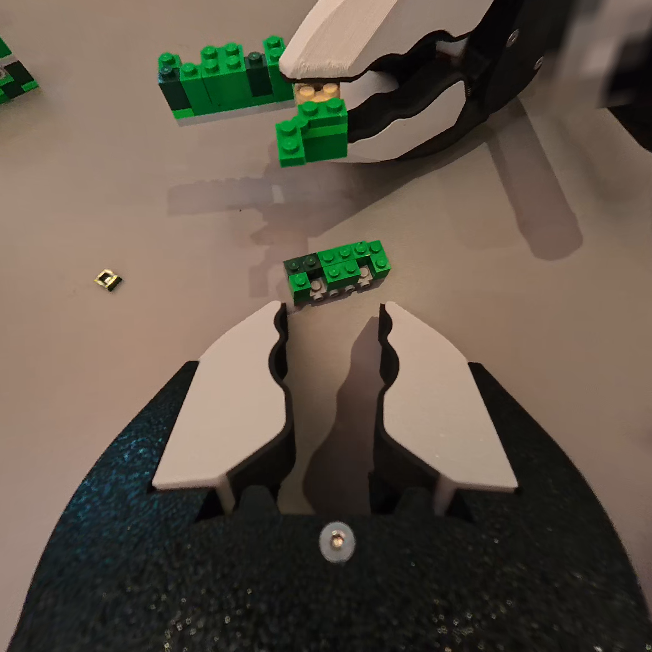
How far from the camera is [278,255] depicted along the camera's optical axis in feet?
0.518

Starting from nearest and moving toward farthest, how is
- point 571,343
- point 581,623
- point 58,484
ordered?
point 581,623 < point 58,484 < point 571,343

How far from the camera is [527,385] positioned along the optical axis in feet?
0.482

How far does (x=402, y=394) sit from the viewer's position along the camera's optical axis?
0.081m

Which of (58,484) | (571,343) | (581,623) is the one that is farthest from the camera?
(571,343)

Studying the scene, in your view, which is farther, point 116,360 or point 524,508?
point 116,360

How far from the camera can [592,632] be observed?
0.040m

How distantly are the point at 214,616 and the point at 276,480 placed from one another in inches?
1.32

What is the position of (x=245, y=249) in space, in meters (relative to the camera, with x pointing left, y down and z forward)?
(0.040, -0.039, 0.158)

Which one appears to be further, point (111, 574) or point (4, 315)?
point (4, 315)

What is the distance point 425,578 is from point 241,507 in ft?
0.107

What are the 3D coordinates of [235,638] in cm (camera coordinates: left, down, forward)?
(1.2, 4.1, 4.0)

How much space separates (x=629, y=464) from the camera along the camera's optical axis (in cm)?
13.9

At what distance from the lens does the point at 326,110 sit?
0.103m

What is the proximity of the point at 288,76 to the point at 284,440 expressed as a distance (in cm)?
11.2

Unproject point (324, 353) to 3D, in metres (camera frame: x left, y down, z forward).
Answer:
(0.000, 0.013, 0.145)

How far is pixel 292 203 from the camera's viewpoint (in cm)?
16.7

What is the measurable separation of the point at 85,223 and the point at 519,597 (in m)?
0.204

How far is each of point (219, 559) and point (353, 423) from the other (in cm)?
9.4

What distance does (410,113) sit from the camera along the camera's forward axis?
132mm

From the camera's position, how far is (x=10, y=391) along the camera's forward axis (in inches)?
5.15

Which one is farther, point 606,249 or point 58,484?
point 606,249
